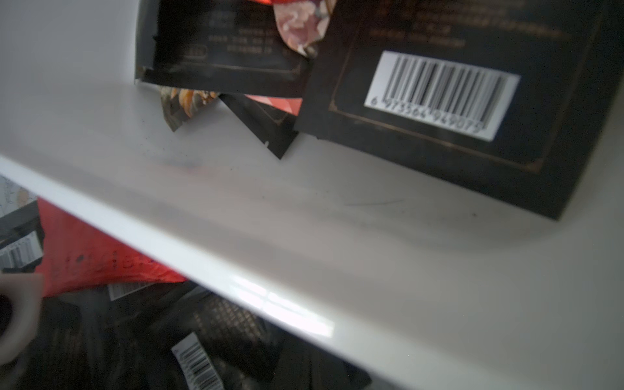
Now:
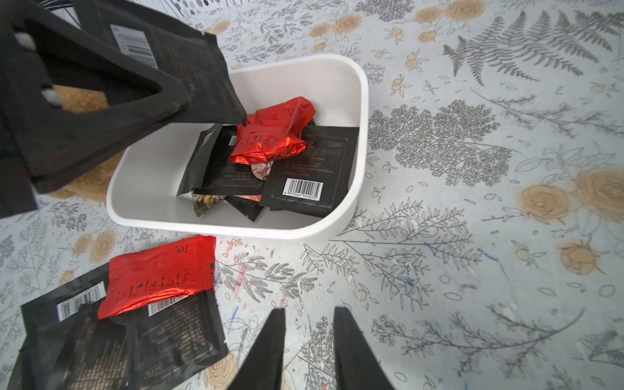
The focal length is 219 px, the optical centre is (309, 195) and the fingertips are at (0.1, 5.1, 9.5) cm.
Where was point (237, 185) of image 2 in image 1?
[241, 65]
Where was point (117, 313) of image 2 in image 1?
[58, 294]
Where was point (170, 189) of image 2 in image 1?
[123, 63]
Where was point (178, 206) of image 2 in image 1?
[142, 104]
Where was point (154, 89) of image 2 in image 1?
out of view
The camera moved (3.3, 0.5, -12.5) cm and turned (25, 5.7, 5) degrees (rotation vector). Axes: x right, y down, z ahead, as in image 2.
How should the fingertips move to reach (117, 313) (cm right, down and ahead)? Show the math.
In image 1: (58, 294)
Lens distortion: small
With the camera's turn undone = (58, 294) rotated by (-25, -5.7, -5) degrees = (-130, 536)
Shift in x = -130 − 117 = -247 px
Pixels from centre = -130 − 309 = -439 px
Depth = (focal length × move right − pixels from centre × move ahead) ÷ shift = (219 × 3.3 − (-439) × (-12.5)) ÷ (-247) = (722.7 − 5487.5) ÷ (-247) = -4764.8 ÷ (-247) = 19.3 cm
Right of the camera ≈ -16.9 cm
Down from the camera ≈ 9.8 cm
Offset = (right, down, depth) − fingertips = (-16.9, 9.8, 19.3) − (0.1, 5.1, 9.5) = (-17.0, 4.7, 9.8) cm
Would closing now pinch that exact spot? no
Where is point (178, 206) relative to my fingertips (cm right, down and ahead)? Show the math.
In image 1: (142, 104)
Lens distortion: small
With the camera's turn undone = (142, 104) rotated by (-25, -5.7, -5) degrees = (114, 217)
Shift in x = 114 − 178 = -64 px
Pixels from centre = 114 − 309 = -195 px
Depth = (focal length × move right − pixels from centre × move ahead) ÷ shift = (219 × 3.3 − (-195) × (-12.5)) ÷ (-64) = (722.7 − 2437.5) ÷ (-64) = -1714.8 ÷ (-64) = 26.8 cm
Right of the camera = (x − centre x) × depth ÷ focal length = (178 − 309) × 26.8 ÷ 219 = -16.0 cm
Down from the camera = (y − centre y) × depth ÷ focal length = (206 − 195) × 26.8 ÷ 219 = 1.3 cm
Offset = (right, down, depth) − fingertips = (-16.0, 1.3, 26.8) − (0.1, 5.1, 9.5) = (-16.1, -3.8, 17.3) cm
Would closing now pinch that exact spot? no
